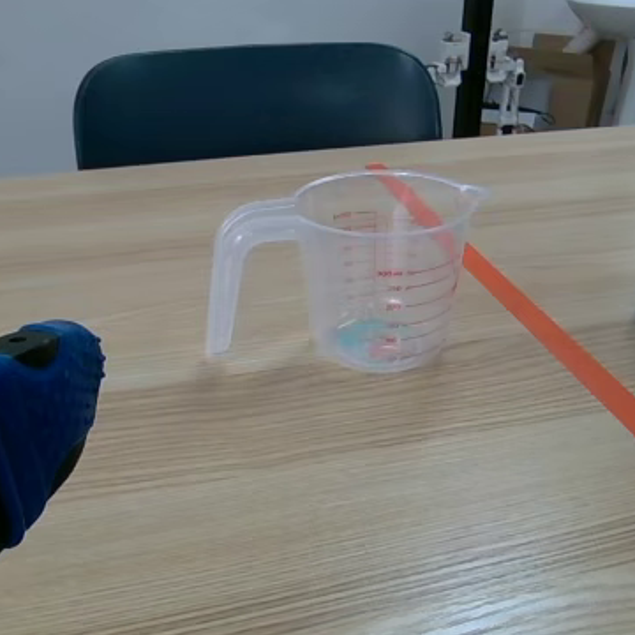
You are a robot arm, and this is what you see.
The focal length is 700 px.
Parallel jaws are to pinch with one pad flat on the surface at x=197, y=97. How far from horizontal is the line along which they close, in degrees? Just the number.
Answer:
25
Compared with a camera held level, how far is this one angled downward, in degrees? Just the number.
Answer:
29
